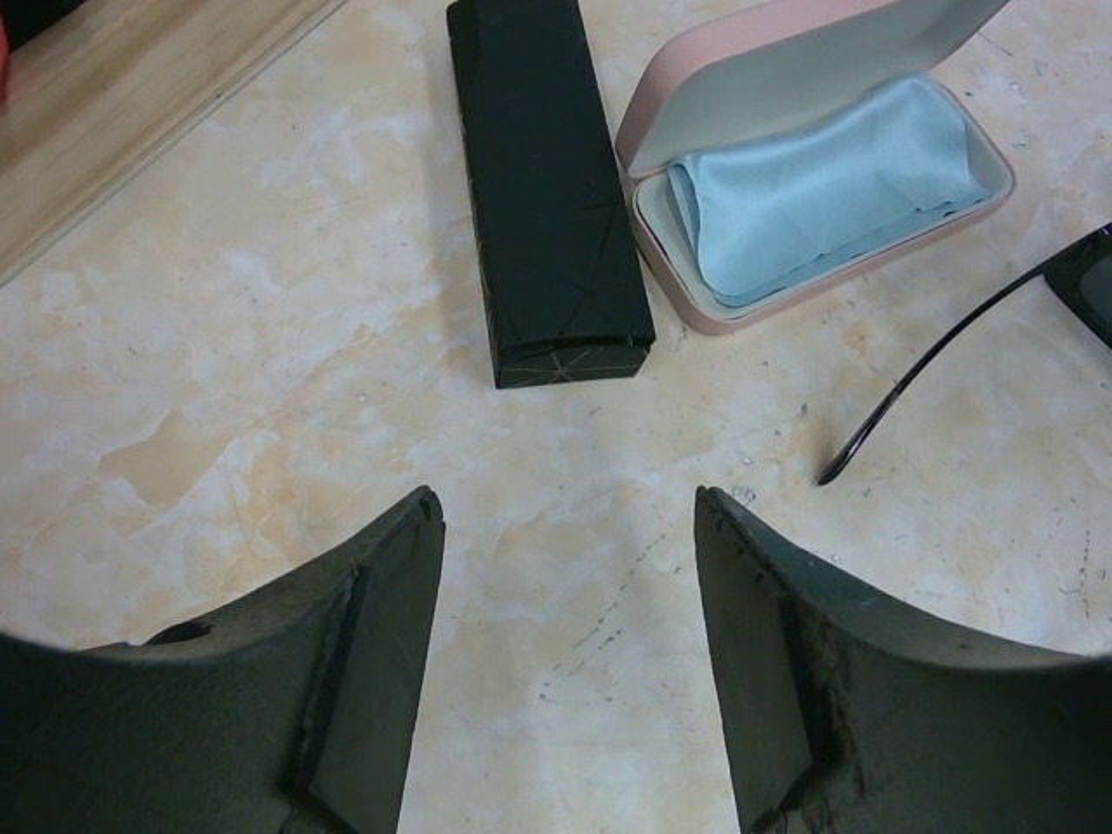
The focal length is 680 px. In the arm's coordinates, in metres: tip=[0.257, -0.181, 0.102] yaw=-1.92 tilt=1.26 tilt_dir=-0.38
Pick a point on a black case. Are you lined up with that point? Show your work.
Black case: at (569, 317)
Spot straight below the gripper: (549, 570)
Error right in the image ≈ 0.003 m
Error up in the image ≈ 0.073 m
Image right, in the arm's axes = (cos(yaw), sin(yaw)) = (cos(-1.92), sin(-1.92)) = (-0.342, -0.940)
Image up, in the arm's axes = (-sin(yaw), cos(yaw)) = (0.940, -0.342)
Move = error right * image right + error up * image up = 0.003 * (-0.342, -0.940) + 0.073 * (0.940, -0.342) = (0.068, -0.028) m
Target = tip + move = (0.257, -0.181) + (0.068, -0.028) = (0.325, -0.209) m
Distance to move = sqrt(0.068^2 + (-0.028)^2) = 0.074 m
Lined up (within 0.02 m)? 0.074 >= 0.02, so no
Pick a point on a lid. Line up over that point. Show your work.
Lid: at (761, 70)
Spot straight below the gripper: (549, 570)
Error right in the image ≈ 0.065 m
Error up in the image ≈ 0.149 m
Image right, in the arm's axes = (cos(yaw), sin(yaw)) = (cos(-1.92), sin(-1.92)) = (-0.342, -0.940)
Image up, in the arm's axes = (-sin(yaw), cos(yaw)) = (0.940, -0.342)
Move = error right * image right + error up * image up = 0.065 * (-0.342, -0.940) + 0.149 * (0.940, -0.342) = (0.118, -0.112) m
Target = tip + move = (0.257, -0.181) + (0.118, -0.112) = (0.375, -0.293) m
Distance to move = sqrt(0.118^2 + (-0.112)^2) = 0.163 m
Lined up to begin with (within 0.02 m)? 0.163 >= 0.02, so no
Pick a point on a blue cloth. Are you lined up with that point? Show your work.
Blue cloth: at (777, 209)
Spot straight below the gripper: (549, 570)
Error right in the image ≈ 0.093 m
Error up in the image ≈ 0.146 m
Image right, in the arm's axes = (cos(yaw), sin(yaw)) = (cos(-1.92), sin(-1.92)) = (-0.342, -0.940)
Image up, in the arm's axes = (-sin(yaw), cos(yaw)) = (0.940, -0.342)
Move = error right * image right + error up * image up = 0.093 * (-0.342, -0.940) + 0.146 * (0.940, -0.342) = (0.105, -0.137) m
Target = tip + move = (0.257, -0.181) + (0.105, -0.137) = (0.362, -0.318) m
Distance to move = sqrt(0.105^2 + (-0.137)^2) = 0.173 m
Lined up (within 0.02 m)? 0.173 >= 0.02, so no
